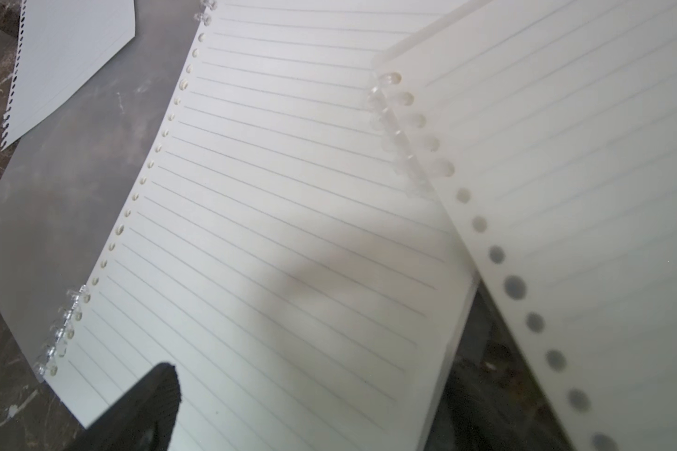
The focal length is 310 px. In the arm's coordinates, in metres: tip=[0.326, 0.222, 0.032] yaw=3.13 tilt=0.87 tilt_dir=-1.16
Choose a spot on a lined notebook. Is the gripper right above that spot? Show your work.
Lined notebook: at (583, 98)
Going straight down, the gripper lands at: (338, 367)
Offset right in the image ≈ 0.086 m
Offset up in the image ≈ 0.080 m
Image right, in the arm's axes = (cos(yaw), sin(yaw)) = (cos(3.13), sin(3.13)) = (-1.000, 0.012)
Image up, in the arm's axes = (-sin(yaw), cos(yaw)) = (-0.012, -1.000)
Move = offset right × image right + offset up × image up = 0.086 × (-1.000, 0.012) + 0.080 × (-0.012, -1.000) = (-0.087, -0.079) m
Goal = tip + move = (0.326, 0.222) + (-0.087, -0.079) = (0.239, 0.143) m
Length of the move = √((-0.087)² + (-0.079)²) = 0.118 m
Lined up (within 0.02 m)? 0.118 ≥ 0.02, so no
